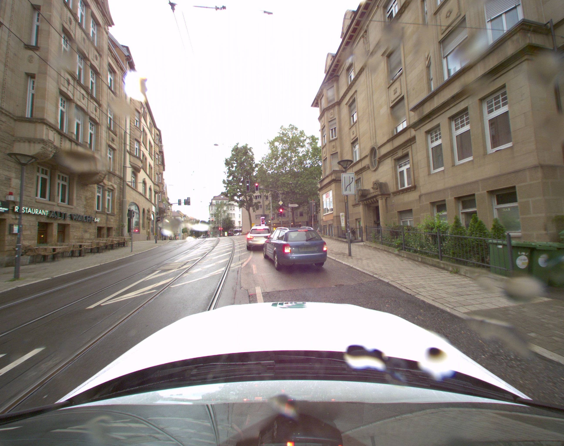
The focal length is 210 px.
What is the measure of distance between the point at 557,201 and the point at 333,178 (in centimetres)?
1456

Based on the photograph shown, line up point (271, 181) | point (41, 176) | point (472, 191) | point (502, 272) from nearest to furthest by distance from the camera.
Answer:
point (502, 272) → point (472, 191) → point (41, 176) → point (271, 181)

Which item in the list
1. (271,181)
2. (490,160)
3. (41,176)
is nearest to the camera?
(490,160)

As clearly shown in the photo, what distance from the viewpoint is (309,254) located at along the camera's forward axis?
6.74m

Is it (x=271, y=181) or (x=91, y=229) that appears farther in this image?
(x=271, y=181)

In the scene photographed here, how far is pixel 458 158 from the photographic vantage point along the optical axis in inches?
323

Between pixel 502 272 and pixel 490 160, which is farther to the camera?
pixel 490 160

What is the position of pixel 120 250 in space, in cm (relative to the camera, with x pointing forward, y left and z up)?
(1522, 1197, -207)

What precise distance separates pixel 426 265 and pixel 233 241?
52.5ft

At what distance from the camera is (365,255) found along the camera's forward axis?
942 centimetres

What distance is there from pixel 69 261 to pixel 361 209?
17.6m

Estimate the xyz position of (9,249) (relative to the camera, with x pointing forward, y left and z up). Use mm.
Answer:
(9304, 12172, -1224)

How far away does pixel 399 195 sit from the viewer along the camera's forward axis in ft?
41.2

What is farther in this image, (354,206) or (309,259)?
(354,206)

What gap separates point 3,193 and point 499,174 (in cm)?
1900

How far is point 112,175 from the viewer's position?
58.9 ft

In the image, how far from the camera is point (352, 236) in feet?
57.9

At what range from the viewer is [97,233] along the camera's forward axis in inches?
636

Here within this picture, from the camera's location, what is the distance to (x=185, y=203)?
33.6m

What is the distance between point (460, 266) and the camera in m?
5.81

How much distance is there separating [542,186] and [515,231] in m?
1.43

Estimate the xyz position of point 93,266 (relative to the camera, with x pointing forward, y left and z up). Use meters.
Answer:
(9.67, 8.82, -2.00)

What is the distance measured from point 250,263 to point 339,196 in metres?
13.2
